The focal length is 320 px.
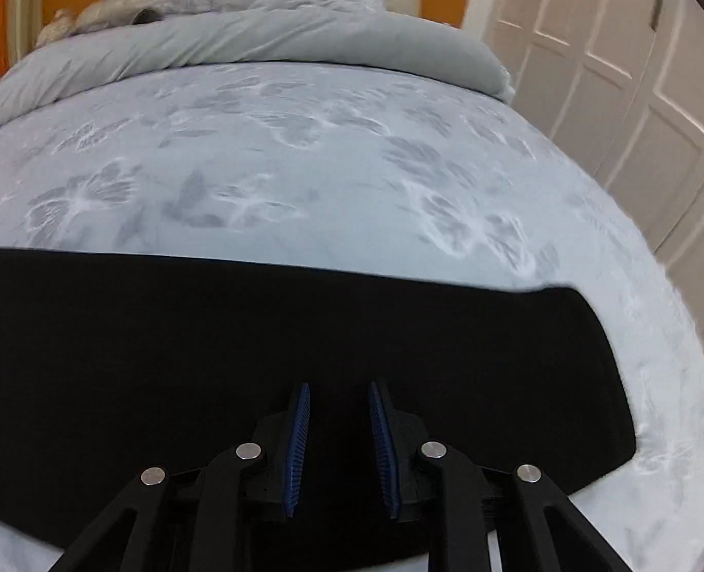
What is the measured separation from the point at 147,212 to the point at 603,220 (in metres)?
0.523

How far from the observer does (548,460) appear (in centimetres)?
11.8

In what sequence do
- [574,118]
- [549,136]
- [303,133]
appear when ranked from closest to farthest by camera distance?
[303,133], [574,118], [549,136]

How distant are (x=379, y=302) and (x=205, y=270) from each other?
0.091 metres

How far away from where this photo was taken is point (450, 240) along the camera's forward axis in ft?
0.733

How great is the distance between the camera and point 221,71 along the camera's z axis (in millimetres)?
489

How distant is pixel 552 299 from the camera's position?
0.193 metres

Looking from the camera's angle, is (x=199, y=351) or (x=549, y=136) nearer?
(x=199, y=351)

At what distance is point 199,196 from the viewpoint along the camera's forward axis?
8.50 inches

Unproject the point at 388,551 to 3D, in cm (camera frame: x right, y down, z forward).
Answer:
(1.5, 10.0, 8.9)

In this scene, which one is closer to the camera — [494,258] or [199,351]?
[199,351]

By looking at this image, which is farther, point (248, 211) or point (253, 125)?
point (253, 125)

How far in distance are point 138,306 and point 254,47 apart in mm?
684

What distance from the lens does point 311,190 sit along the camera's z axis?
0.775 feet

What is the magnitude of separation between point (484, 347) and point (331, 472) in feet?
0.328

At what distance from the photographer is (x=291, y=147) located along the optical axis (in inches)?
11.01

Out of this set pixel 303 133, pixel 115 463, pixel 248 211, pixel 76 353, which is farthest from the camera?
pixel 303 133

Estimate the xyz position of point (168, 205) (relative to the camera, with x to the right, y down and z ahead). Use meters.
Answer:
(-0.137, -0.064, 0.207)

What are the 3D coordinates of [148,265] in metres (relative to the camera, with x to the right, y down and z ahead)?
(-0.111, -0.014, 0.148)

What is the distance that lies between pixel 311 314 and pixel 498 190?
0.252m

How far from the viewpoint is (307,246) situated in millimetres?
196

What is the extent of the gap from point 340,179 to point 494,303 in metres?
0.154

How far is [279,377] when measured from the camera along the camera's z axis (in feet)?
0.409
